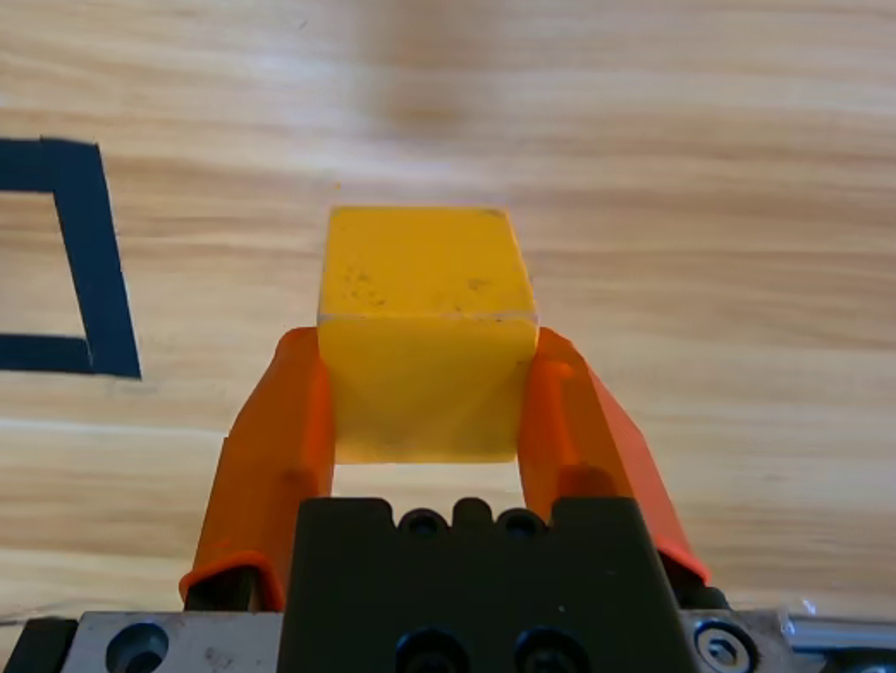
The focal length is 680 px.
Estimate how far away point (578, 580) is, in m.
0.072
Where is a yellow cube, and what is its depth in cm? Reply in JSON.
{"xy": [427, 312], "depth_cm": 12.5}
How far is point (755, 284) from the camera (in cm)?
25.1
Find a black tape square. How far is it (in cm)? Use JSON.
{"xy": [61, 169], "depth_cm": 23.2}
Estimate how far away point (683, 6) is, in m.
0.199
